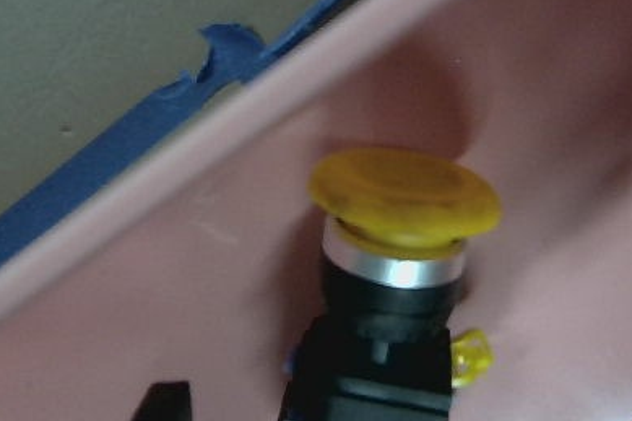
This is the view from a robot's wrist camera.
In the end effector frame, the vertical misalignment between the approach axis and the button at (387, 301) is 1 inch up.
